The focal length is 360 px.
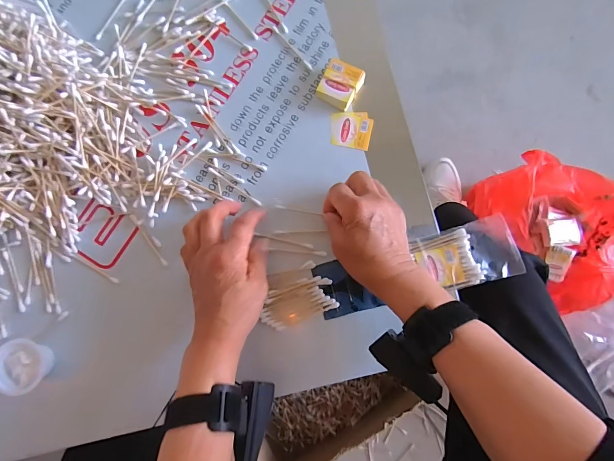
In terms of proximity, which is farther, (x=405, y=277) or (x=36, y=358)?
(x=36, y=358)

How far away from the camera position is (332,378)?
0.374 meters

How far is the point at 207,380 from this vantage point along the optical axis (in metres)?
0.295

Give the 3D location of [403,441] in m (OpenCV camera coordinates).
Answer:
(0.208, 0.454, 0.766)

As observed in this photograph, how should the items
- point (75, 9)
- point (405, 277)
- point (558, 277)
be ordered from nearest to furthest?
point (405, 277) < point (75, 9) < point (558, 277)

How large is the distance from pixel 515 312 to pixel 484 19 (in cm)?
90.1

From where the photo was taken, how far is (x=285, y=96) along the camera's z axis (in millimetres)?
432

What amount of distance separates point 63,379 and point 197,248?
21.0 centimetres

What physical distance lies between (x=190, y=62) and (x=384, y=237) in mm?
320

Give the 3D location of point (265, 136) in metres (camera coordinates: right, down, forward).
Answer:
(-0.048, -0.111, 0.426)

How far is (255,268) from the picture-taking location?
1.143ft

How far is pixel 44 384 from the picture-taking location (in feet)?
1.248

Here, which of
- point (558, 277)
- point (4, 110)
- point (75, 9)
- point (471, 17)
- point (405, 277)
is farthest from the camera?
point (471, 17)

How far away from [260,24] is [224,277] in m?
0.320

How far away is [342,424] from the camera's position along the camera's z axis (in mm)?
729

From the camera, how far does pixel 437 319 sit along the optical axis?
0.288 meters

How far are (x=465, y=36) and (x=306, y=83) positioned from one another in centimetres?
73.9

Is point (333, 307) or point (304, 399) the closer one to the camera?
point (333, 307)

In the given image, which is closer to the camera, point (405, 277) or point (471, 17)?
point (405, 277)

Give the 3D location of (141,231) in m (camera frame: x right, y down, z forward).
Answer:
(-0.187, 0.001, 0.412)

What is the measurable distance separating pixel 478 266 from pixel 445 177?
48.4 centimetres

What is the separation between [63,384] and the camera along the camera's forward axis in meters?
0.386

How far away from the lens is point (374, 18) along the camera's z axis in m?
0.428
